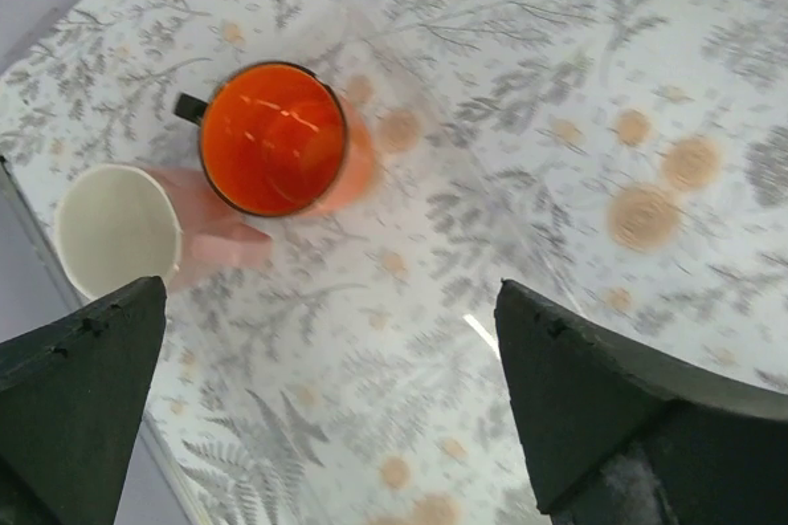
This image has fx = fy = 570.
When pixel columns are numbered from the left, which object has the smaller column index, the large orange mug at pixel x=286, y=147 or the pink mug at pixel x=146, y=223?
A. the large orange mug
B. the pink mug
B. the pink mug
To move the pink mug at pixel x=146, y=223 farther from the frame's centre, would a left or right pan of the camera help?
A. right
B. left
A. right
